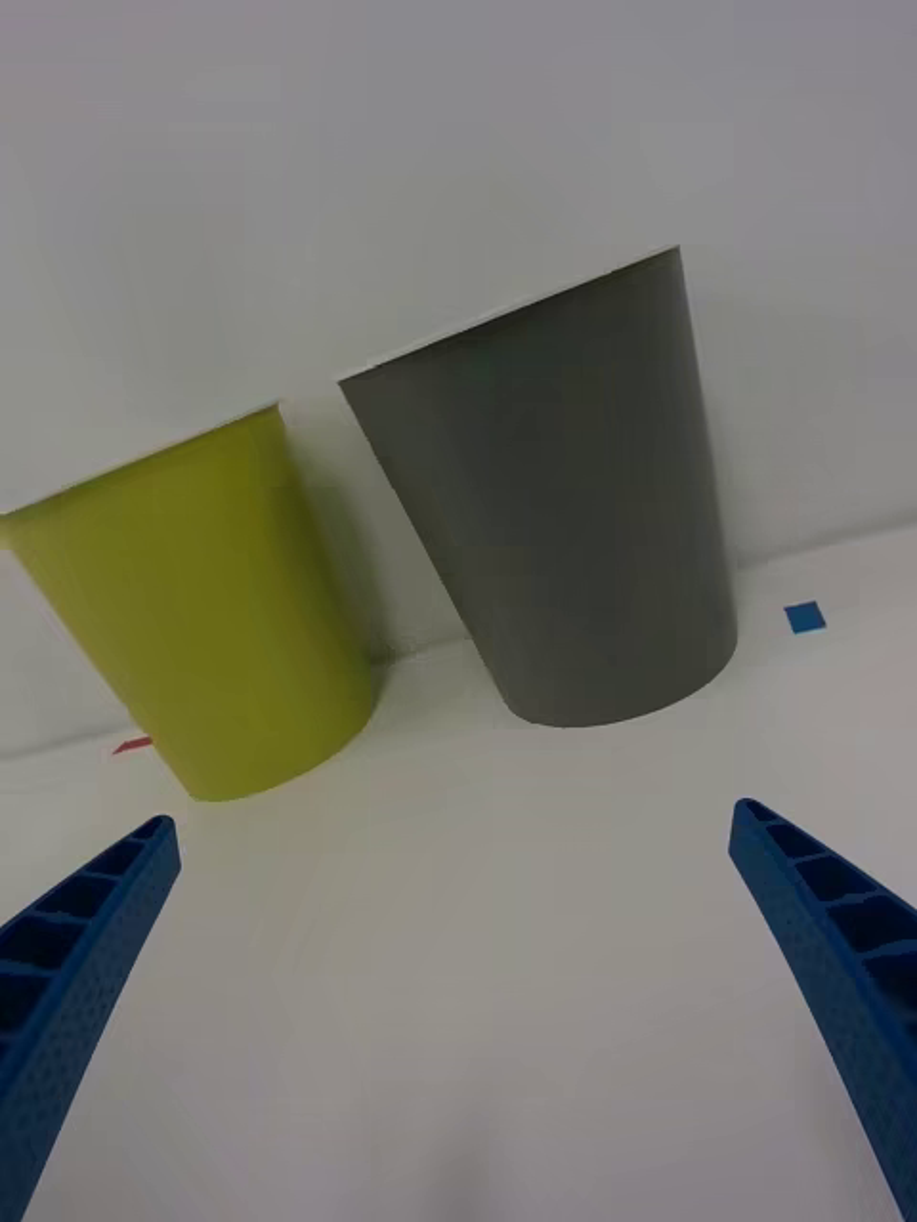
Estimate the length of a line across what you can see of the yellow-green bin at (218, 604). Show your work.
Physical span ≈ 16.1 cm
Edge pixels: (97, 667), (329, 572)
Span in the image = √((329 - 97)² + (667 - 572)²) = 251 px
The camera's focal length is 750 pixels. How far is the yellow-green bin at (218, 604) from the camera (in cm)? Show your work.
Depth = focal length × physical span / span in the image = 750 × 16.1 / 251 = 48.1 cm
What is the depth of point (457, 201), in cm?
49.0
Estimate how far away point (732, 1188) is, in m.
0.198
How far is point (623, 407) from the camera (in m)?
0.355
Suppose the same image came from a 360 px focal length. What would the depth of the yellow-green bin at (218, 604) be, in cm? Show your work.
Depth = focal length × physical span / span in the image = 360 × 16.1 / 251 = 23.1 cm
